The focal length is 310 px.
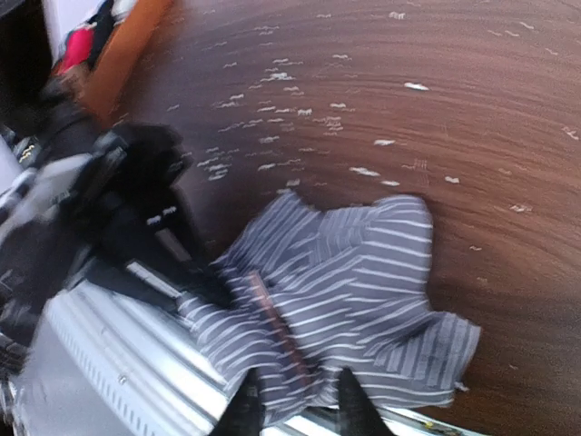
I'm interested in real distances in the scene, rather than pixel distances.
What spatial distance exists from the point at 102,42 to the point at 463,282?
1.562 feet

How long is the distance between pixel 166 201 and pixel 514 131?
0.652 ft

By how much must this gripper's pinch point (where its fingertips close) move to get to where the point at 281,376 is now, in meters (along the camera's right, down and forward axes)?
(-0.008, 0.022, 0.041)

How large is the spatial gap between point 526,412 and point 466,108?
173 millimetres

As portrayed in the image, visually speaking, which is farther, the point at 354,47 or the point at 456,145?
the point at 354,47

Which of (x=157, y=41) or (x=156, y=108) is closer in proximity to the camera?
(x=156, y=108)

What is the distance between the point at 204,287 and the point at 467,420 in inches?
6.19

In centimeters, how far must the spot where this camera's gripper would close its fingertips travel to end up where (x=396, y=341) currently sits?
5.7

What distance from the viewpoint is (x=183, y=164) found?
0.566 feet

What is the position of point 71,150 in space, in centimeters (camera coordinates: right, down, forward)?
(-11.3, -3.3, 12.5)

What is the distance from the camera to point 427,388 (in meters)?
0.113

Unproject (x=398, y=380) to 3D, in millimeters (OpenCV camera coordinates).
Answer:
(46, 73, 119)

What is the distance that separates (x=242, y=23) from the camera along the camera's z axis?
0.847ft

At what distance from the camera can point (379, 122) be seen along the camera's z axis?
0.177 metres

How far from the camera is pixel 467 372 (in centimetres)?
12.7

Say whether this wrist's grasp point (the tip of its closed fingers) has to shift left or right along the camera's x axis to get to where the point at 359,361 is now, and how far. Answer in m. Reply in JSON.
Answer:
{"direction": "right", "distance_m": 0.028}

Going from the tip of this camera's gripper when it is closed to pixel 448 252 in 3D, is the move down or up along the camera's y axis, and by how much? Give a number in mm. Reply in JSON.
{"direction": "up", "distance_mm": 36}

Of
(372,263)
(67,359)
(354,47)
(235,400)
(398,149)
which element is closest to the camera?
(235,400)

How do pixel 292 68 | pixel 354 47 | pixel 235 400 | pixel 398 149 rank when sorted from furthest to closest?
pixel 292 68 → pixel 354 47 → pixel 398 149 → pixel 235 400

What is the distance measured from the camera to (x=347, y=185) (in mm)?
178

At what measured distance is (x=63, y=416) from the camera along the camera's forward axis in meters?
0.284

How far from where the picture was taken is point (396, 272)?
0.455 ft

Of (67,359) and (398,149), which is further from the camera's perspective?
(67,359)

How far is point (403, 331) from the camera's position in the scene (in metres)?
0.129

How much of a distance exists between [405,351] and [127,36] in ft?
1.486

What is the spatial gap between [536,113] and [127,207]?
0.223 metres

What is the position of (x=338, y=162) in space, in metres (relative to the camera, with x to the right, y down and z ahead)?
(0.026, -0.032, 0.184)
